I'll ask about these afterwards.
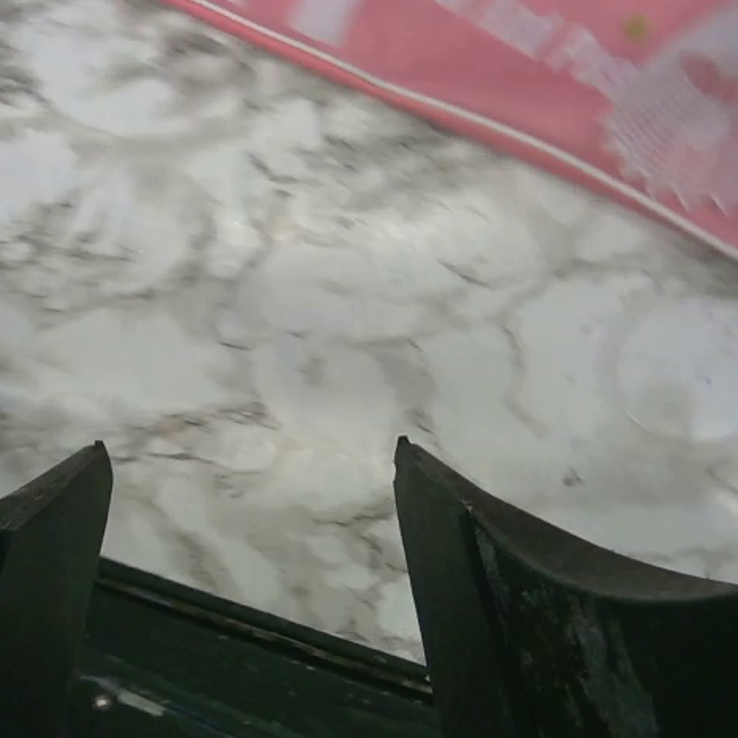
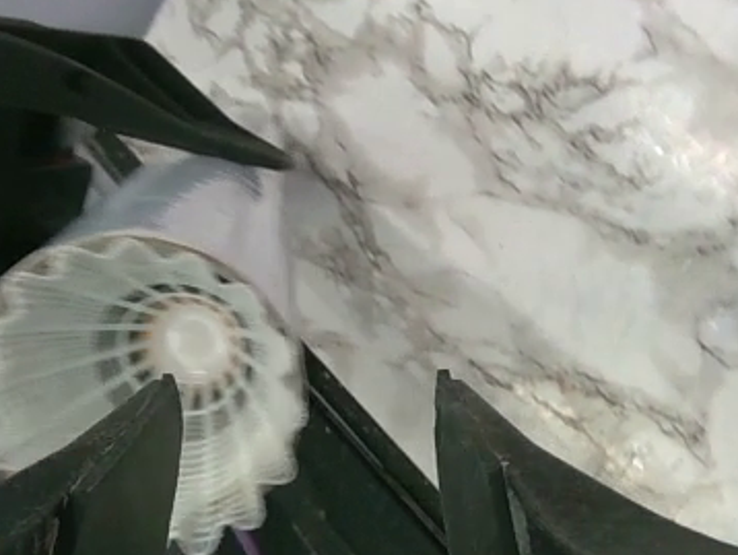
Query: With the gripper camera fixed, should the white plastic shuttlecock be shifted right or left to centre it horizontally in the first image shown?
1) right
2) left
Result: 2
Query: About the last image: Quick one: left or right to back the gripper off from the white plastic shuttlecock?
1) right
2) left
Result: 1
